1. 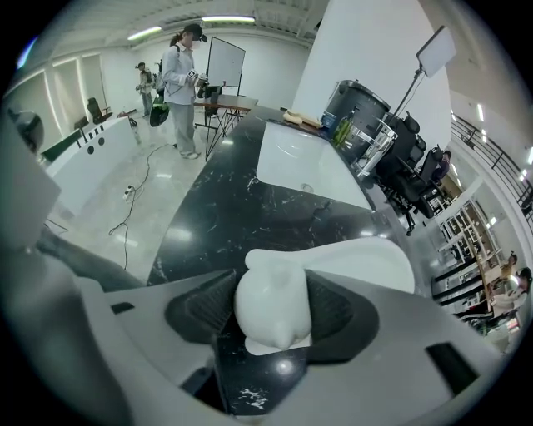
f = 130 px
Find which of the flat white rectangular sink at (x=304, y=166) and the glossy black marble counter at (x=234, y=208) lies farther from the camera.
flat white rectangular sink
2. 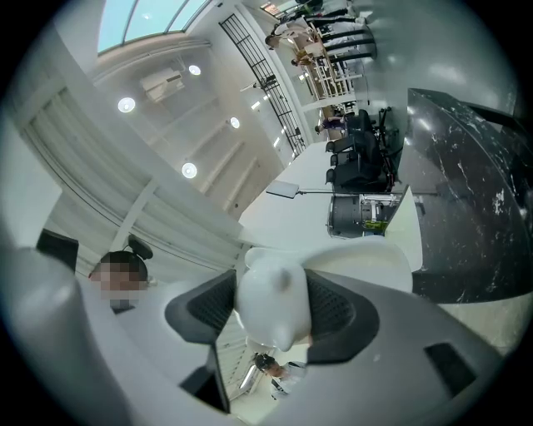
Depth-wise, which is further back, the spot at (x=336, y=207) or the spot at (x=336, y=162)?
spot at (x=336, y=162)
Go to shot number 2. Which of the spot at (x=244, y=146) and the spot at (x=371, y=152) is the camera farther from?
spot at (x=244, y=146)
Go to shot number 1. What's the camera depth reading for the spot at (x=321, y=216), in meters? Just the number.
0.201
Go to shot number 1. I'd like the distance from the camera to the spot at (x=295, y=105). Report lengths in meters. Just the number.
1.017
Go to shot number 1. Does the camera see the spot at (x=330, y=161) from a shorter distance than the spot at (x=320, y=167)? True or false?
false
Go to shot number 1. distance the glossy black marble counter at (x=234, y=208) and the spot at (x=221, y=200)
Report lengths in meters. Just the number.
0.024
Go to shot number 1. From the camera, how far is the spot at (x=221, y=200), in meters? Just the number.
0.173
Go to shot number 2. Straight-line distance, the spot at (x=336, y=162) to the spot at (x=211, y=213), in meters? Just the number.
2.836
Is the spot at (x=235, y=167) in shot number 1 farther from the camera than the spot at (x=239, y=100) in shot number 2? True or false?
false
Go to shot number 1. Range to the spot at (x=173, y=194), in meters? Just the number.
1.183
